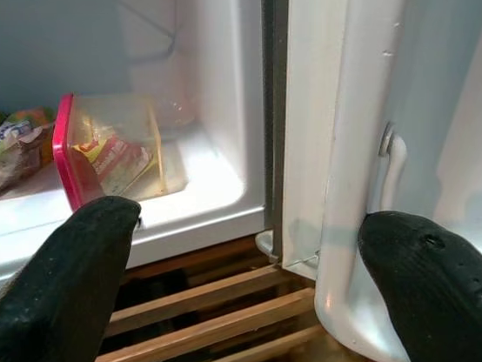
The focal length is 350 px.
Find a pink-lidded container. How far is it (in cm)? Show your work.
Position in the image: (106, 136)
Endpoints: (54, 154), (160, 138)
Size in the image = √((160 - 54)² + (154 - 138)²) = 107 px
Physical size ≈ 7.9 cm
Distance = focal length × physical size / size in the image = 350 × 7.9 / 107 = 25.8 cm
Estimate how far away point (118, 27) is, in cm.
34.9
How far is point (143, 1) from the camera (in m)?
0.343
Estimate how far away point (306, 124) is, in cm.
14.3
